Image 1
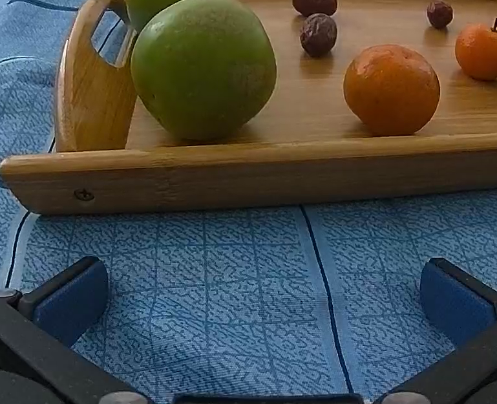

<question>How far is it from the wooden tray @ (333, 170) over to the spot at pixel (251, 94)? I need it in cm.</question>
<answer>Roughly 4 cm</answer>
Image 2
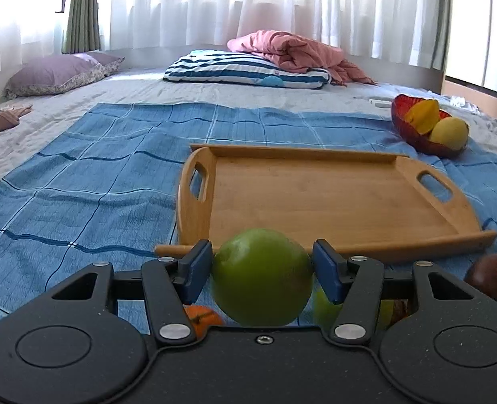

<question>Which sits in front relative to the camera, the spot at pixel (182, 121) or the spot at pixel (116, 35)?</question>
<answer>The spot at pixel (182, 121)</answer>
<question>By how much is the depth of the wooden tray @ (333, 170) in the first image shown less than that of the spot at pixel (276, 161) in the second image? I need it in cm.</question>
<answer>29 cm</answer>
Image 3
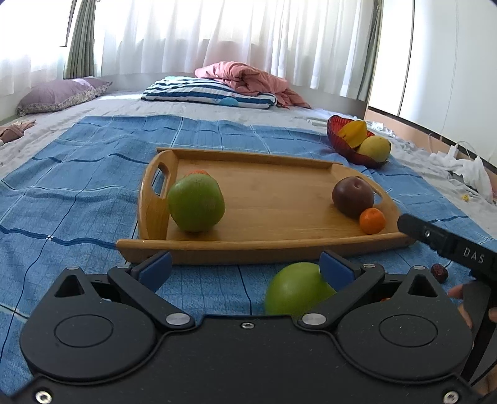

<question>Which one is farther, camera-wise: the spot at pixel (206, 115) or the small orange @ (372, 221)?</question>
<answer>The spot at pixel (206, 115)</answer>
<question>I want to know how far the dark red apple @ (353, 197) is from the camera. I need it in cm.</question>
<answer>Roughly 30 cm</answer>
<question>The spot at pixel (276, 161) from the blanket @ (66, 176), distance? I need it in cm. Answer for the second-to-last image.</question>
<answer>Roughly 33 cm</answer>
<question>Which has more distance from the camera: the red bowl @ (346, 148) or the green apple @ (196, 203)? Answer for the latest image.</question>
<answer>The red bowl</answer>
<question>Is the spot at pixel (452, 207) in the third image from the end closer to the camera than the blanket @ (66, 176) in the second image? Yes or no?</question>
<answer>Yes</answer>
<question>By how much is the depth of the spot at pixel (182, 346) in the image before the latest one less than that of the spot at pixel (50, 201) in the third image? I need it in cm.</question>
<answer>18 cm</answer>
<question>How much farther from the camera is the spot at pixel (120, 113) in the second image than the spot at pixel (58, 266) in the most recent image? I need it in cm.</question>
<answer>48 cm</answer>
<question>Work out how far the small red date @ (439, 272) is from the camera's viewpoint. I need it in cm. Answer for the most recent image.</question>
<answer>Roughly 21 cm</answer>
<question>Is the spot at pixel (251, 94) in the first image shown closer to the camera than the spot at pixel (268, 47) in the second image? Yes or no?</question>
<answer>Yes</answer>
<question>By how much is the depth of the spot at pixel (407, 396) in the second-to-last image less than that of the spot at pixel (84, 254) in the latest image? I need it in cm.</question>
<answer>14 cm</answer>
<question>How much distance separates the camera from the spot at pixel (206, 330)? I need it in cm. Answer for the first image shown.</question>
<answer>Roughly 14 cm</answer>
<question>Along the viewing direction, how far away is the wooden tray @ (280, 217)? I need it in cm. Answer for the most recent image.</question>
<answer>Roughly 29 cm</answer>
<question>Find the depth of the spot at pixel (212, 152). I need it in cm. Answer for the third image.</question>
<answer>Roughly 41 cm</answer>
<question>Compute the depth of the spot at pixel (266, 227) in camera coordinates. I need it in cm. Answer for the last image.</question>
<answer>Roughly 27 cm</answer>
